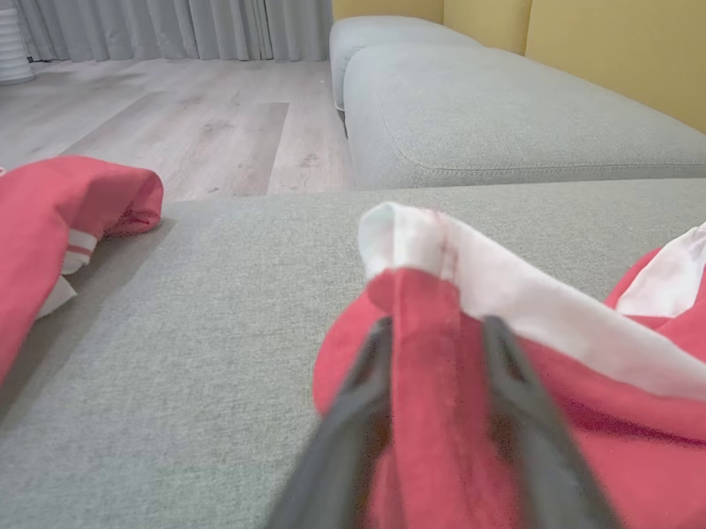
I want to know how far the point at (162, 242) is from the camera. 30.9 centimetres
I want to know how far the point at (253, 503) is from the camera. 14.5 centimetres
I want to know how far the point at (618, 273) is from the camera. 22.8 centimetres
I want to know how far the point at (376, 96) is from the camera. 87.1 centimetres
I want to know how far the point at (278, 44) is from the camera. 339.1 centimetres
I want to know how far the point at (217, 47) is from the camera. 339.9 centimetres
